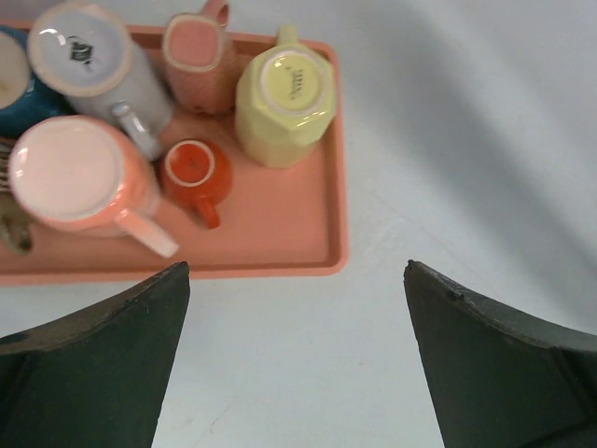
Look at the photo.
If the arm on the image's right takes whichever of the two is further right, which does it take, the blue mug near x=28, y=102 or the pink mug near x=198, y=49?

The pink mug.

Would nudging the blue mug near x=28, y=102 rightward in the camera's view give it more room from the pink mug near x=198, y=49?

No.

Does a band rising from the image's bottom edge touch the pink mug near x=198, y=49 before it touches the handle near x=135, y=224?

No.

